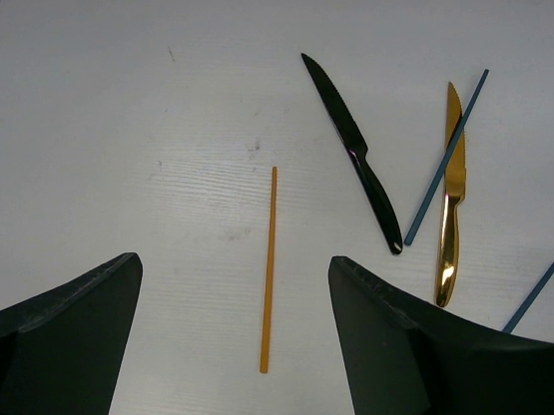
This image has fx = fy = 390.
To come in line with the gripper, the black knife at 352,153 has to travel across the image to the left.
The sideways direction that takes the gripper away from the blue chopstick at 445,157 is left.
For the gold knife at 450,198 to line up with the gripper, a person would need to move it in this view to the left.
